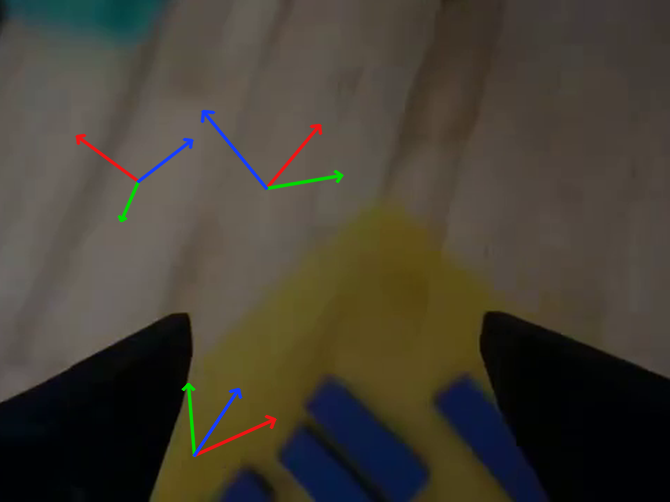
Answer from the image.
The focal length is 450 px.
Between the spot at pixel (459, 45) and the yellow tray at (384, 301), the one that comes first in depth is the yellow tray at (384, 301).
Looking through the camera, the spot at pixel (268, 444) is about 27.8 cm away.
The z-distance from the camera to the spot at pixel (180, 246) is 33.9 cm.
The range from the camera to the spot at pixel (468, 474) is 24.7 cm.
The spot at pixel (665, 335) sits 24.9 cm from the camera.
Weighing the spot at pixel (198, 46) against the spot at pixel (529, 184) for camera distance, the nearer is the spot at pixel (529, 184).
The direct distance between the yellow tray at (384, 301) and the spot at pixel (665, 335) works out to 14.7 cm.
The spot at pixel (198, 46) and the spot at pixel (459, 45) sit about 22.6 cm from each other.
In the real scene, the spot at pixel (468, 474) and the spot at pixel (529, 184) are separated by 17.4 cm, point to point.
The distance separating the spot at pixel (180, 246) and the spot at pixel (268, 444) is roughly 15.9 cm.
